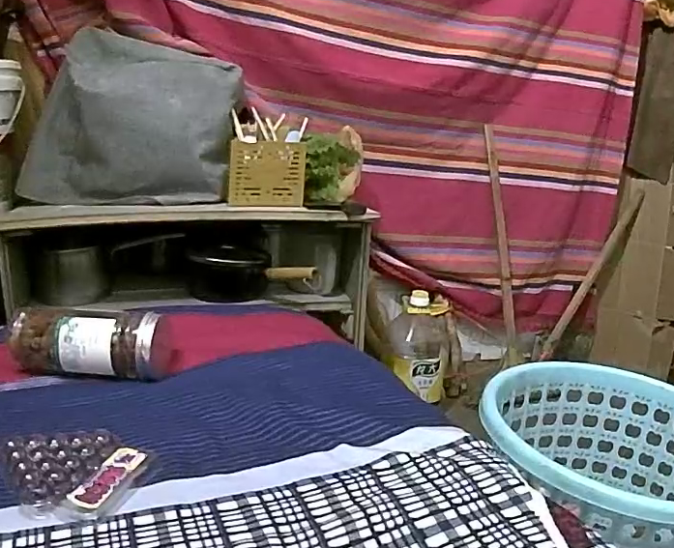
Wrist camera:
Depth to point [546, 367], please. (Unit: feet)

1.7 ft

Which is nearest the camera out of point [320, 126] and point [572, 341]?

Point [320, 126]

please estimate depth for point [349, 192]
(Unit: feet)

4.5 ft

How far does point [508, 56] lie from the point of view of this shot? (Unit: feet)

5.3 ft

